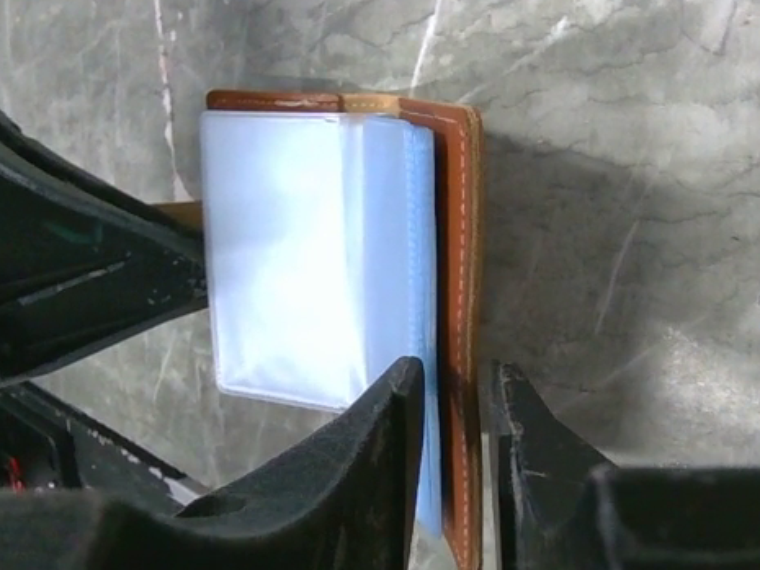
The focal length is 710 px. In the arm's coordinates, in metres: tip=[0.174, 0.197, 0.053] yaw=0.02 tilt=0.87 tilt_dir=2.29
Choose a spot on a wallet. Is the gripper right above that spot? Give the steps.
Wallet: at (453, 121)
Going straight down, the gripper lands at: (569, 323)
Gap right in the picture ≈ -0.006 m
Gap up in the picture ≈ 0.051 m
Picture right, in the arm's axes = (cos(yaw), sin(yaw)) = (cos(0.02), sin(0.02)) = (1.000, 0.020)
Picture up, in the arm's axes = (-sin(yaw), cos(yaw)) = (-0.020, 1.000)
Move = gap right × picture right + gap up × picture up = -0.006 × (1.000, 0.020) + 0.051 × (-0.020, 1.000) = (-0.007, 0.051) m
Goal = tip + move = (0.174, 0.197) + (-0.007, 0.051) = (0.167, 0.248) m
Distance to move = √((-0.007)² + 0.051²) = 0.051 m
Lined up (within 0.02 m)? 0.051 ≥ 0.02, so no
